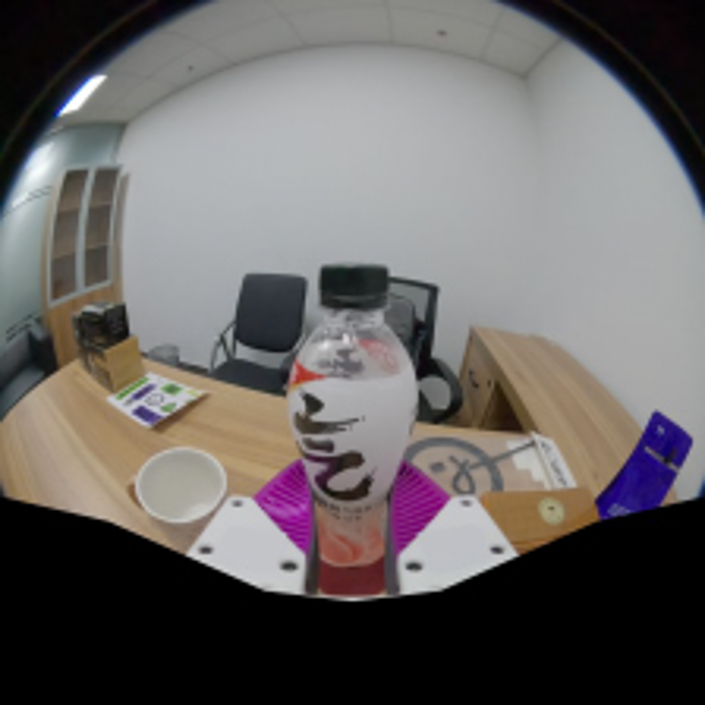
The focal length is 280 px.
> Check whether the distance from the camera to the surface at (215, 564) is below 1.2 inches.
Nope.
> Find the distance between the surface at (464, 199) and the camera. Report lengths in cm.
122.0
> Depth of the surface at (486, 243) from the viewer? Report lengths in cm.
128.1
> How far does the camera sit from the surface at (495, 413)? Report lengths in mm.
759
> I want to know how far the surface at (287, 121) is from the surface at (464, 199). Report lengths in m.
1.161
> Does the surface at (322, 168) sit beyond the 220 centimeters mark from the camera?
Nope.
